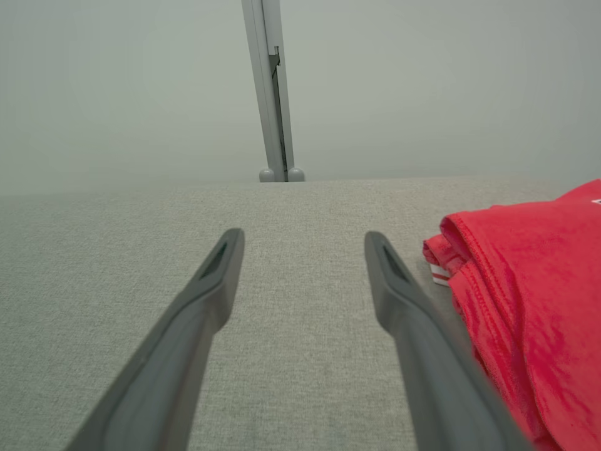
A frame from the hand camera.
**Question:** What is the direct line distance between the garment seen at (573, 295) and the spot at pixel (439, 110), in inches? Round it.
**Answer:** The distance is about 21 in.

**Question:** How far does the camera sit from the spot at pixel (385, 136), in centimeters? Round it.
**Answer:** The spot at pixel (385, 136) sits about 66 cm away.

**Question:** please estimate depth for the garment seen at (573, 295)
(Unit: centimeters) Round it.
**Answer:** I'd say 17 cm.

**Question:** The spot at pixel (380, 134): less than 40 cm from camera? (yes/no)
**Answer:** no

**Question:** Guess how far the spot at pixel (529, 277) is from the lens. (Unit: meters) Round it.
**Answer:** Roughly 0.18 m.

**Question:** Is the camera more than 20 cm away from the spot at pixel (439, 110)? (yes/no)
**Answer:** yes

